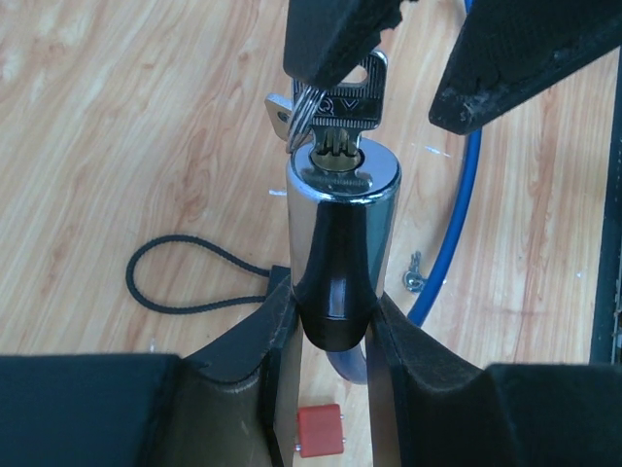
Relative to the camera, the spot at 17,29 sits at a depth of 37 cm.
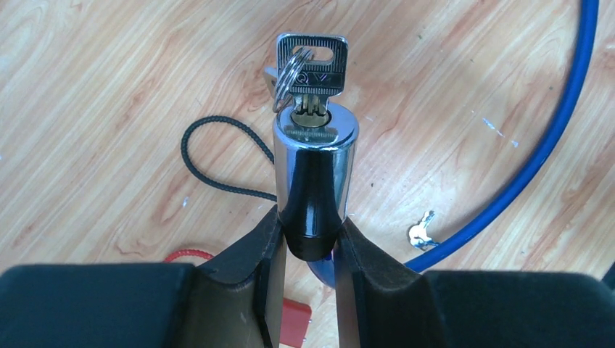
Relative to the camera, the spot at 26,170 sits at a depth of 27 cm.
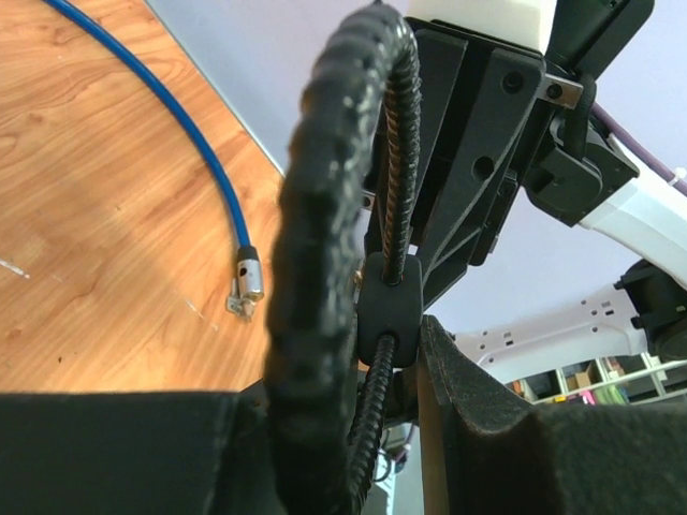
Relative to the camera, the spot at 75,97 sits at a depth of 44 cm.
